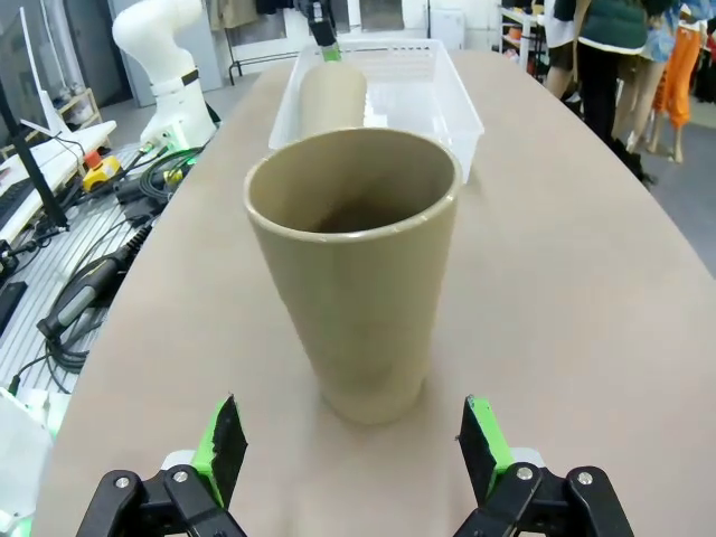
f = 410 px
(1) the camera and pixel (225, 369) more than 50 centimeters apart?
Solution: No
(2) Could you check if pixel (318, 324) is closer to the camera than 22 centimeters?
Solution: Yes
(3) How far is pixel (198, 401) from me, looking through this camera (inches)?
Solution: Its depth is about 10.3 inches.
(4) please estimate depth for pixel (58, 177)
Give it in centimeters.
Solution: I'd say 78.8 centimeters.
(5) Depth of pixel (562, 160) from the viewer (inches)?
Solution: Depth: 18.1 inches.
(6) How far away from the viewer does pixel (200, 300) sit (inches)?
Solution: 13.1 inches or so.
